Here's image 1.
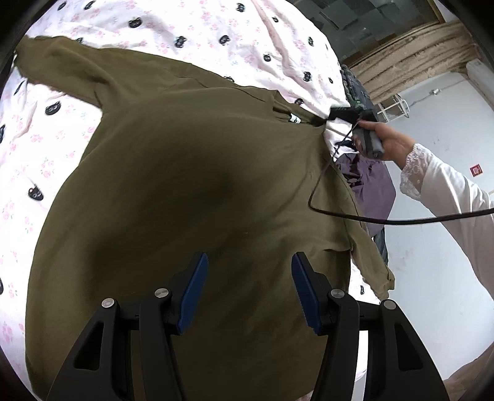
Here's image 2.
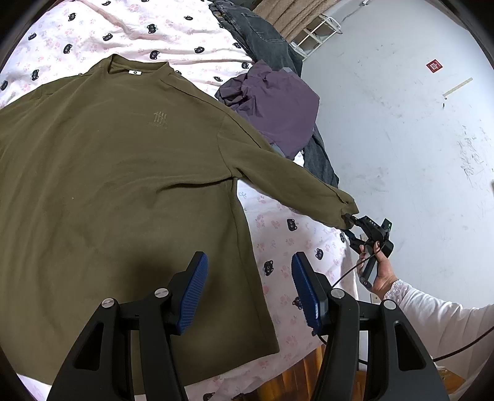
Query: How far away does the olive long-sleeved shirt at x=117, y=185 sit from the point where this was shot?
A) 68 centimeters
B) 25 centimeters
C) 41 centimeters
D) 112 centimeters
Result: B) 25 centimeters
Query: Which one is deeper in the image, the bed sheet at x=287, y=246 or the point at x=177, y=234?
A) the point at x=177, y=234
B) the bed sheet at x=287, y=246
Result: B) the bed sheet at x=287, y=246
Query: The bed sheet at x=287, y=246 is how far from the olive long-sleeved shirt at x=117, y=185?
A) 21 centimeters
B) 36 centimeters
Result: B) 36 centimeters
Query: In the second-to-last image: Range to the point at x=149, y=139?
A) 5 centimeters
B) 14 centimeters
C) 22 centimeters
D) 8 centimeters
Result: C) 22 centimeters
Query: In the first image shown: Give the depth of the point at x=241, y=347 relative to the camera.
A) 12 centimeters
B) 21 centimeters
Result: B) 21 centimeters
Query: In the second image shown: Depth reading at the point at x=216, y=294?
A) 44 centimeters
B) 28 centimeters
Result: B) 28 centimeters
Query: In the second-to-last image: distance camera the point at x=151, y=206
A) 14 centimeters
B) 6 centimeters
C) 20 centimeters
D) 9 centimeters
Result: C) 20 centimeters
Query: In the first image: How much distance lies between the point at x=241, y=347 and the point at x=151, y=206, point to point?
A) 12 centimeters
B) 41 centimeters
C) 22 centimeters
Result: C) 22 centimeters
